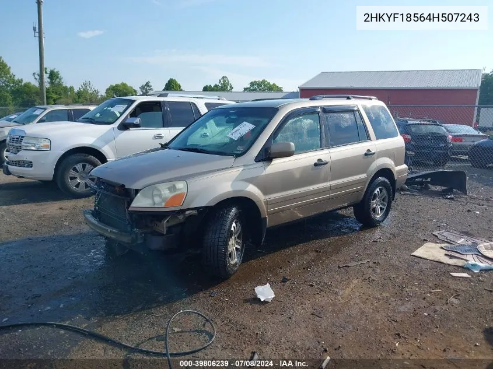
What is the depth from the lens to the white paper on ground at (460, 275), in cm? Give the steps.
Edges: (450, 274), (470, 275)
Actual span across the view: about 23.1 cm
Span in pixels = sqrt((470 - 450)^2 + (275 - 274)^2) = 20 px
Focal length: about 410 px
Depth = focal length * actual span / span in pixels = 410 * 23.1 / 20 = 473.6 cm
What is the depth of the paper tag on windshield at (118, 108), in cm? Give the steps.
Edges: (110, 108), (125, 108)
Actual span across the view: about 29.4 cm
Span in pixels = 125 - 110 = 15 px
Depth = focal length * actual span / span in pixels = 410 * 29.4 / 15 = 803.6 cm
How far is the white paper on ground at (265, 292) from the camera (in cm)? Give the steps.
Edges: (263, 285), (268, 302)
Actual span across the view: about 18.0 cm
Span in pixels = sqrt((268 - 263)^2 + (302 - 285)^2) = 18 px
Depth = focal length * actual span / span in pixels = 410 * 18.0 / 18 = 410.0 cm
